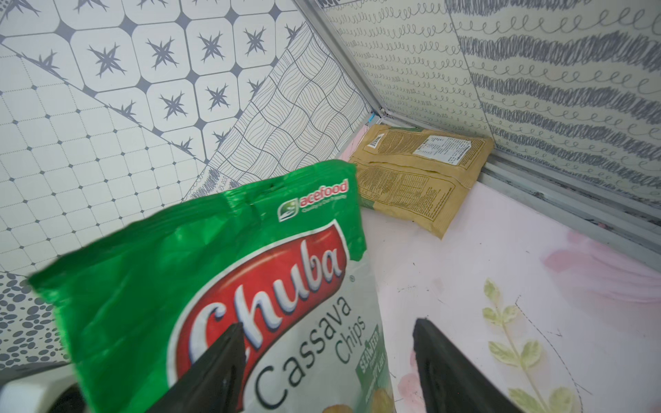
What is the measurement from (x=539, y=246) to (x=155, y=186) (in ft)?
2.432

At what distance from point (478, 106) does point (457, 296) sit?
263 millimetres

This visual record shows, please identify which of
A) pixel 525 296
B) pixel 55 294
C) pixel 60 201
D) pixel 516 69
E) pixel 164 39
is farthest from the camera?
pixel 60 201

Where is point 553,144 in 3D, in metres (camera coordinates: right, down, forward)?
(0.290, -0.069, 0.295)

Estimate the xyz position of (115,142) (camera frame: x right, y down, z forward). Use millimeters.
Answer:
(-441, -116, 480)

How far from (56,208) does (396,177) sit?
71.0cm

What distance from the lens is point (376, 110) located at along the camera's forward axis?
65.7cm

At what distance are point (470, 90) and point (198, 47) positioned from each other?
1.671 feet

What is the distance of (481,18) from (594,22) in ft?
0.285

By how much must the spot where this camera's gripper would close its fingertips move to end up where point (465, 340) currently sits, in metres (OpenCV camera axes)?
(0.185, 0.122, 0.216)

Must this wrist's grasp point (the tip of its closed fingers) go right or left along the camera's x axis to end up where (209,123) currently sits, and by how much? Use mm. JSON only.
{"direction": "left", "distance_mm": 279}

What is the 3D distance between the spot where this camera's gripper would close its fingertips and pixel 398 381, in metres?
0.331

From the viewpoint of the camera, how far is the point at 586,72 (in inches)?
7.78

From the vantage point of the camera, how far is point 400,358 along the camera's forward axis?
0.352 m

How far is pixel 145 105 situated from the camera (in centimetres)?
47.4

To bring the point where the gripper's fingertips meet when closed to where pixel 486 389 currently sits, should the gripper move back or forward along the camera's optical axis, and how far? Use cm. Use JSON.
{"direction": "back", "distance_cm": 3.4}

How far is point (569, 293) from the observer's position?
0.880 feet

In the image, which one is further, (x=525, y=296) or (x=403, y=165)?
(x=403, y=165)

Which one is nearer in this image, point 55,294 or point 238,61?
point 55,294

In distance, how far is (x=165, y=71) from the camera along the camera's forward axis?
464mm

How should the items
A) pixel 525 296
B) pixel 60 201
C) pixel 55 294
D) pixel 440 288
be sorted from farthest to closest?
pixel 60 201
pixel 440 288
pixel 525 296
pixel 55 294

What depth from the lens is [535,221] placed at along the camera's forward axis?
31.7 cm

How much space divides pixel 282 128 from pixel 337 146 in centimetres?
17.7

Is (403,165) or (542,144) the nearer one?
(542,144)

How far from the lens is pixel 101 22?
39.5 cm

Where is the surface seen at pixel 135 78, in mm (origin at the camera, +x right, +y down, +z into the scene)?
(-373, -225, 449)

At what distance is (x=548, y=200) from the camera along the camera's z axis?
13.03 inches
